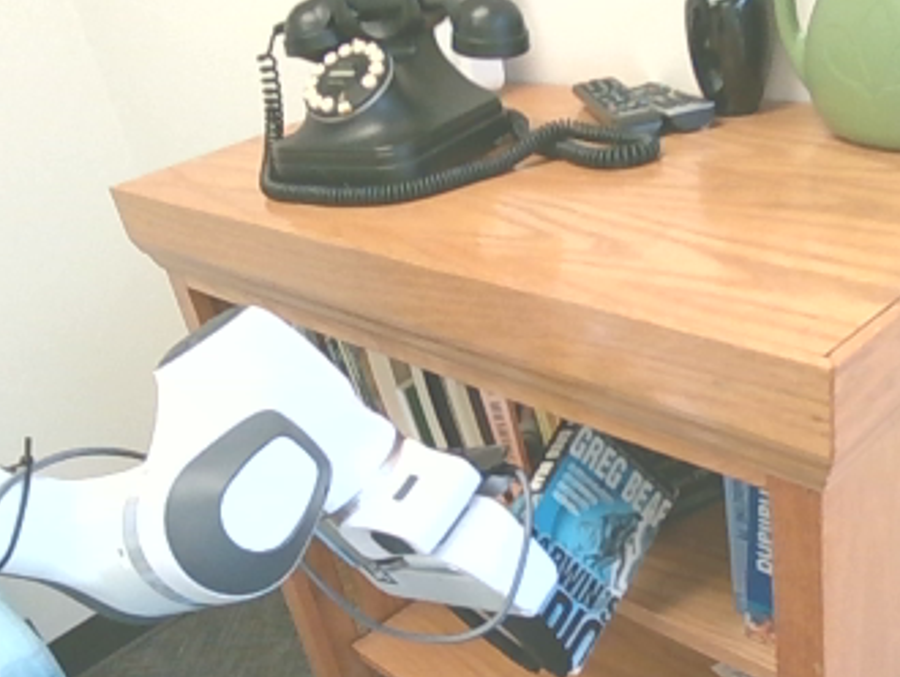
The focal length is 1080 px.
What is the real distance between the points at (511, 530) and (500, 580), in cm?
3.1
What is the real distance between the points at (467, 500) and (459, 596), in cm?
9.3
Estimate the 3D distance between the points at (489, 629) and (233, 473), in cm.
26.0
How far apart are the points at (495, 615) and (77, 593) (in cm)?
26.3
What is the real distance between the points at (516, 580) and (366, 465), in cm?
11.7
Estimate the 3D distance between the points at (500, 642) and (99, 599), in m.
0.275
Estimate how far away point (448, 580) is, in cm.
70.8
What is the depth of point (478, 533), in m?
0.658
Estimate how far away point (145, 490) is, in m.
0.598
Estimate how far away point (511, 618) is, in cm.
74.6
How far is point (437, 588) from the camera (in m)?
0.736
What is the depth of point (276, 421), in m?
0.615
